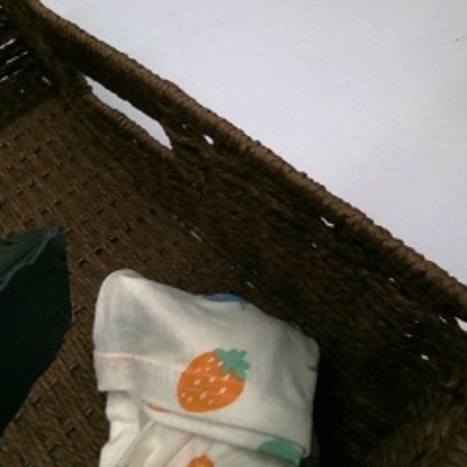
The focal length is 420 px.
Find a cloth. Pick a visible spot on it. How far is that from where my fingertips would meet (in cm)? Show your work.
Where the fingertips would meet: pixel (281, 241), depth ≈ 11.2 cm
Cloth: pixel (207, 366), depth ≈ 16.4 cm
Forward = object depth − fingertip depth = 16.4 − 11.2 = 5.2 cm
Right of the fingertips ≈ -2.4 cm
Down from the fingertips ≈ 5.0 cm
Straight-line distance = √(forward² + right² + down²) = √(5.2² + (-2.4)² + 5.0²) = 7.6 cm
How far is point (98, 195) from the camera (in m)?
0.28
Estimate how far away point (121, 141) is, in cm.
25.2
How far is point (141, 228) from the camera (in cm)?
26.7
